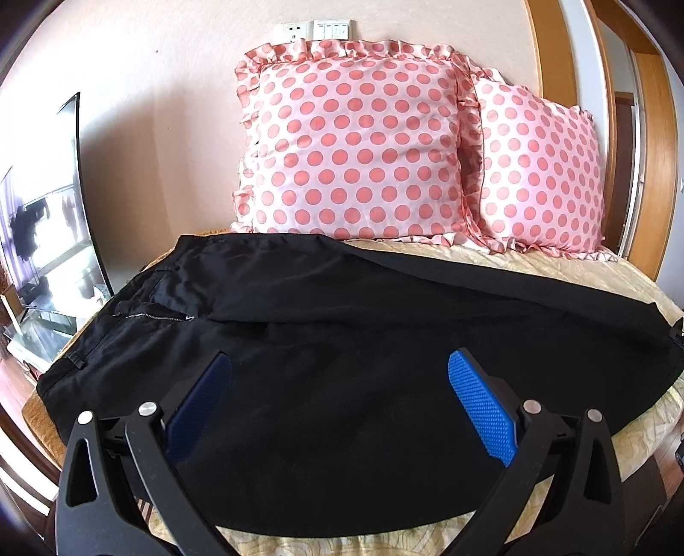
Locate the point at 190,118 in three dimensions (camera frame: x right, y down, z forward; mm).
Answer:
(-370, -394, 474)

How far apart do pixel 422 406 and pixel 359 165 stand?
1.270 feet

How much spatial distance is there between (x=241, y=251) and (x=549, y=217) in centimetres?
59.2

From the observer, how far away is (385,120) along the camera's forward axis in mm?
406

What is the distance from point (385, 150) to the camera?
414mm

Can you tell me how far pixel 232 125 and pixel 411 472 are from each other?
0.666 meters

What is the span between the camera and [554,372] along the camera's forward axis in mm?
173

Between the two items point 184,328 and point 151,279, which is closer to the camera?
point 184,328

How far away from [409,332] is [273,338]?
129 millimetres

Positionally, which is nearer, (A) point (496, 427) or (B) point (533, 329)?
(A) point (496, 427)

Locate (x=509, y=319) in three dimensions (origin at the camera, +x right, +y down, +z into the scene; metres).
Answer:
(0.184, 0.044, 0.242)

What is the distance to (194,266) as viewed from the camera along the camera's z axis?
363mm

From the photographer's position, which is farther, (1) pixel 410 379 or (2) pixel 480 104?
(2) pixel 480 104

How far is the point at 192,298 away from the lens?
28.2cm

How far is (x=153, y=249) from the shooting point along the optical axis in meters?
0.639

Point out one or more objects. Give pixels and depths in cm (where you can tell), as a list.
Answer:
- bed (576, 269)
- polka-dot pillows (354, 145): 41.5 cm
- black pants (342, 324): 25.5 cm

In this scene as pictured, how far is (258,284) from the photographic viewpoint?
0.989ft

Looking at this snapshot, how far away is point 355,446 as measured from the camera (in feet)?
0.482
